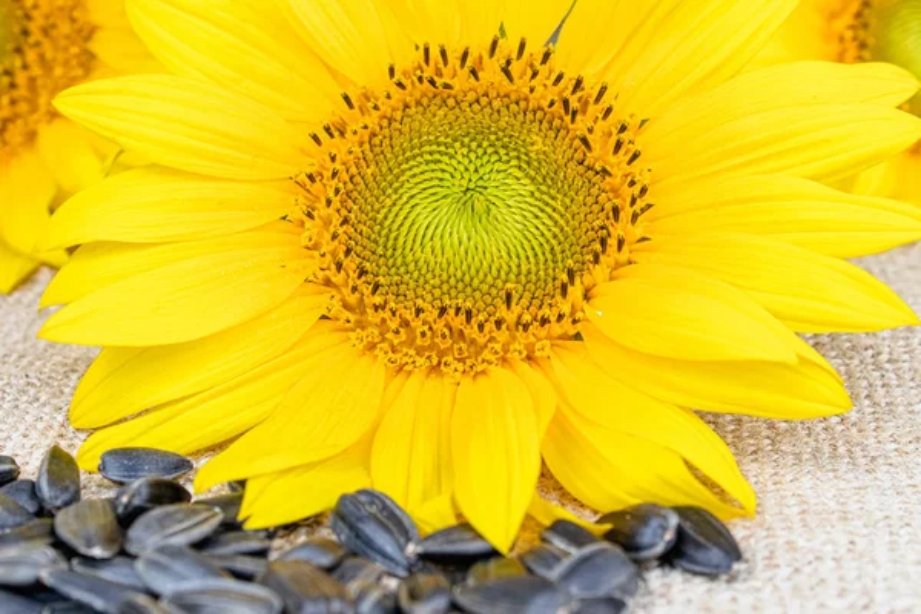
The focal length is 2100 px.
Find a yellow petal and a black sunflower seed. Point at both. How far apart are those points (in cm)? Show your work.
Yellow petal: at (786, 281), depth ≈ 25.3 cm
Black sunflower seed: at (171, 527), depth ≈ 24.0 cm
Offset in the image plane ≈ 7.8 cm
Depth offset = 25.3 - 24.0 = 1.3 cm
Distance = √(offset in the image plane² + depth offset²) = √(7.8² + 1.3²) = 7.9 cm
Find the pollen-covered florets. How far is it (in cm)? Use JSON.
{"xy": [473, 204], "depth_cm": 26.3}
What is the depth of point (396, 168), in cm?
26.7
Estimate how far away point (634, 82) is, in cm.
27.0
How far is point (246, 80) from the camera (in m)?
0.269
